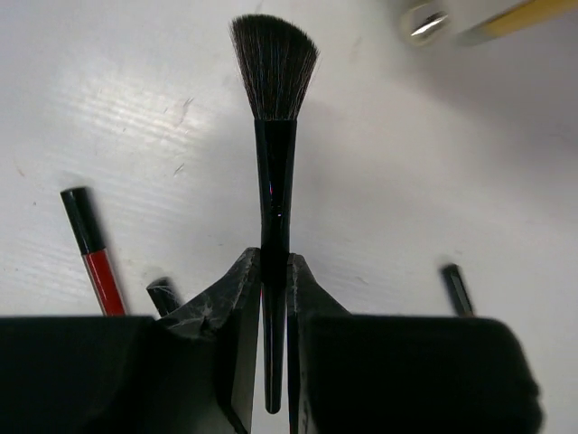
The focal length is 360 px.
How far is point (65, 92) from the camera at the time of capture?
0.20m

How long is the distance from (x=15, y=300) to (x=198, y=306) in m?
0.19

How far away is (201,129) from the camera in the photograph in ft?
0.70

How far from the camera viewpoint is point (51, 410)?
2.9cm

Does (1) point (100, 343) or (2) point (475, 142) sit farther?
(2) point (475, 142)

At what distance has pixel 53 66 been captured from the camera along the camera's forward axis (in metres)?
0.19

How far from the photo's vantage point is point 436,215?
25.3 cm

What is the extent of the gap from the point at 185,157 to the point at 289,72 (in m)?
0.12

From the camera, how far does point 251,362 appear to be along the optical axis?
11.2 centimetres

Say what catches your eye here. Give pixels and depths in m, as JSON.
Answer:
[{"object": "angled brush", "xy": [274, 136], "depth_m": 0.114}]

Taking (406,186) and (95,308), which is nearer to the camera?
(95,308)

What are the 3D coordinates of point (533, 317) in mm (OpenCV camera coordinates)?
(200, 79, 287)

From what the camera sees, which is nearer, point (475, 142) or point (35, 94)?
point (35, 94)

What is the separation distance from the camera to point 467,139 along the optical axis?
0.25 metres

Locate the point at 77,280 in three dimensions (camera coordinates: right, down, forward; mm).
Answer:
(-130, 37, 216)

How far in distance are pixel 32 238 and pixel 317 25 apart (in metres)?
0.21

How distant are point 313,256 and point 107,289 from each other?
0.13m

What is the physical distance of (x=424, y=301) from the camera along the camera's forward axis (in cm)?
26.5
